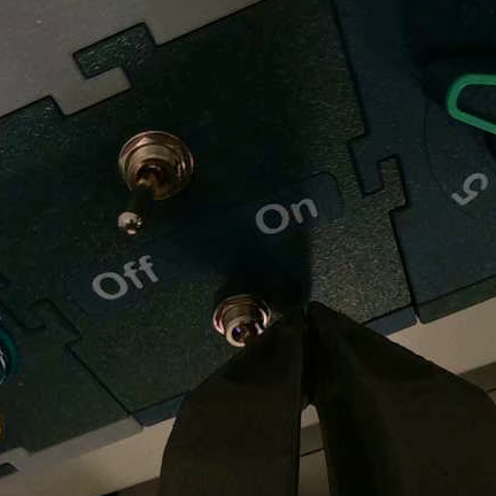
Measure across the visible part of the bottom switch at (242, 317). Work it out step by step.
True span ≈ 1.5 cm
Edge pixels: (224, 336), (261, 299)
Apparent span = √((261 - 224)² + (336 - 299)²) = 52 px
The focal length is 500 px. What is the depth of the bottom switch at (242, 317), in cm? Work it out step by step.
Distance from the camera = focal length · true span / apparent span = 500 · 1.5 / 52 = 14.4 cm
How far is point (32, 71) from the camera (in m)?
0.101
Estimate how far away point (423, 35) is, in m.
0.110
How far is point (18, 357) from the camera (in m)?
0.141
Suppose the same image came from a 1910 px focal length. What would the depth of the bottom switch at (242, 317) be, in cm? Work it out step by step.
Distance from the camera = focal length · true span / apparent span = 1910 · 1.5 / 52 = 55.1 cm
